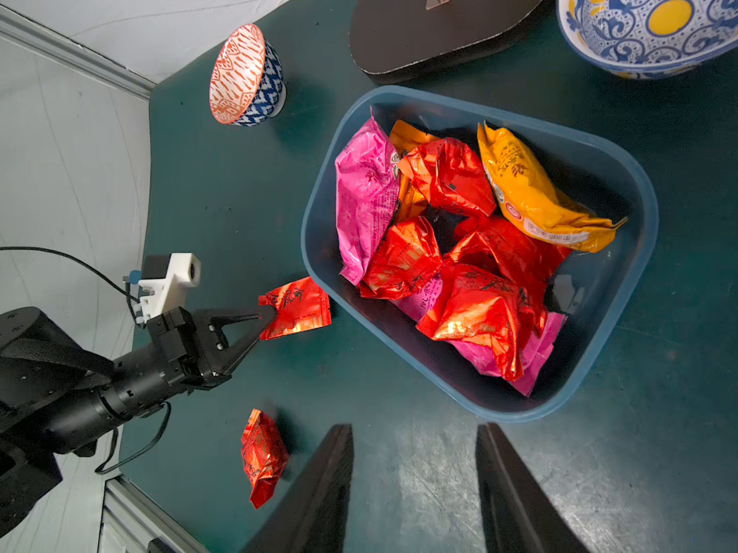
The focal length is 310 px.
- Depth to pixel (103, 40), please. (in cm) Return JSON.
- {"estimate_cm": 59.0}
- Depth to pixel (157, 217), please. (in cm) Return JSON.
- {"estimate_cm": 64.1}
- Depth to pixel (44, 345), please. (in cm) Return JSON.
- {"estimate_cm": 26.0}
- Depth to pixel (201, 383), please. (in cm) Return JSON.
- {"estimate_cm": 31.8}
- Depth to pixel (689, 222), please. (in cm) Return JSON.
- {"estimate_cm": 18.0}
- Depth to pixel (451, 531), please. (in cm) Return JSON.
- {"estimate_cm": 24.8}
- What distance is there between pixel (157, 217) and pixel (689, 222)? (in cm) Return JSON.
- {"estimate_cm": 77.0}
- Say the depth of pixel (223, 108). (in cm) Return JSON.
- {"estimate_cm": 43.7}
